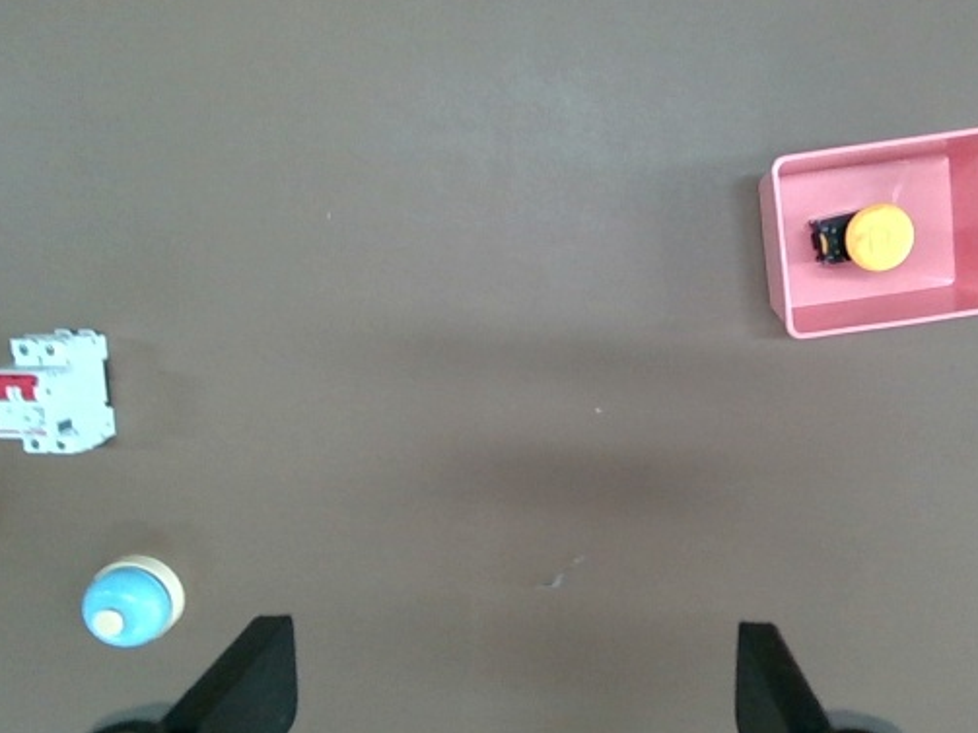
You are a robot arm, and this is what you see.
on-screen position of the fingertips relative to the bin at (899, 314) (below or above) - below
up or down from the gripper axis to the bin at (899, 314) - up
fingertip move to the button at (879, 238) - 19.1 cm to the right; 10.2 cm up; 28.2 cm forward
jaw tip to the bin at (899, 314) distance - 38.8 cm
